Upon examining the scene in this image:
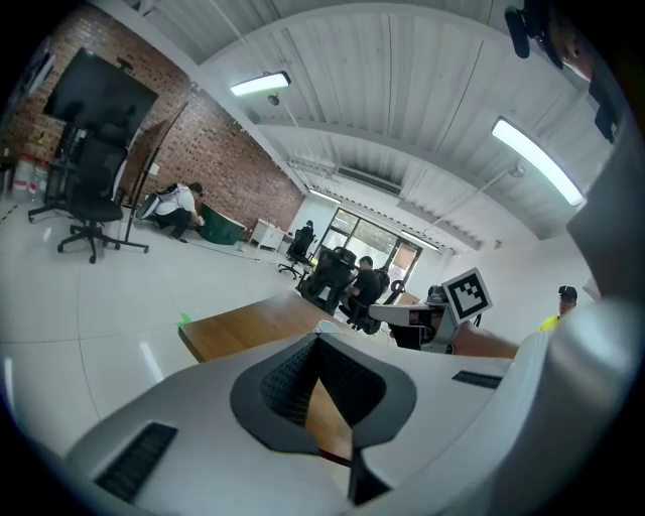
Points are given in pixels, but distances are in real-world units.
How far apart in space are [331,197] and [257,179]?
93.03 inches

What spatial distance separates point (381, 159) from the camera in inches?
100.58

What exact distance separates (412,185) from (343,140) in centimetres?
167.6

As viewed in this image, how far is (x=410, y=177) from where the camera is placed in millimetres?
2525

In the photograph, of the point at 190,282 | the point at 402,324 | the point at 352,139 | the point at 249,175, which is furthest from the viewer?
the point at 249,175

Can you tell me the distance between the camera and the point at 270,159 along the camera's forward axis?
144.85 inches

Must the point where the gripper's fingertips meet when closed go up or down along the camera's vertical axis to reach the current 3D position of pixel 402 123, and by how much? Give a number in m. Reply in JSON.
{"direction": "up", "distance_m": 1.814}

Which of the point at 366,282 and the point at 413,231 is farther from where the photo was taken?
the point at 413,231

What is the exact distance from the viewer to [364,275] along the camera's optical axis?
6.635ft

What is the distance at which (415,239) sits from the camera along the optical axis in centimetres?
423.4

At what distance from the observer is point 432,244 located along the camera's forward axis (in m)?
3.99

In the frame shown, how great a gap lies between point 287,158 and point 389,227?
3.74 metres

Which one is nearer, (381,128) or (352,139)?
(381,128)

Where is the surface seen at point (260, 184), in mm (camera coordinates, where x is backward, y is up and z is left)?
(-3825, 1874, 1605)

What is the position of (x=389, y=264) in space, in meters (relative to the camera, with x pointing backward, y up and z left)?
(-4.472, -0.349, -2.175)

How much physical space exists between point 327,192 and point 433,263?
4244mm

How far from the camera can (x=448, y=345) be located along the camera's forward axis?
15.9 centimetres

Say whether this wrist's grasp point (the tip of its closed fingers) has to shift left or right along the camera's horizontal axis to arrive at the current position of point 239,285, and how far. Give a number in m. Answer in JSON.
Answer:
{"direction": "left", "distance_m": 1.122}

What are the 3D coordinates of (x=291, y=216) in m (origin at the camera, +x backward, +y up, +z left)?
(-5.839, 1.460, 1.078)

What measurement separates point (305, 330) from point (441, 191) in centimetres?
332.3

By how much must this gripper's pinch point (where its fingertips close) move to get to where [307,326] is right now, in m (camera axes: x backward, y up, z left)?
(-0.449, -0.230, 0.052)

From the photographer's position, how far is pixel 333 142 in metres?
2.75

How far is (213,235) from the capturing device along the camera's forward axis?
8.909 feet

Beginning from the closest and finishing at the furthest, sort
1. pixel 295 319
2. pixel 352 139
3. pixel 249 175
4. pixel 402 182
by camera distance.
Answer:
pixel 295 319
pixel 352 139
pixel 402 182
pixel 249 175

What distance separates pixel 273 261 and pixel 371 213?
3.34 m

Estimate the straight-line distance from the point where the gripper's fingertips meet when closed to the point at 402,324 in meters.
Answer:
0.17
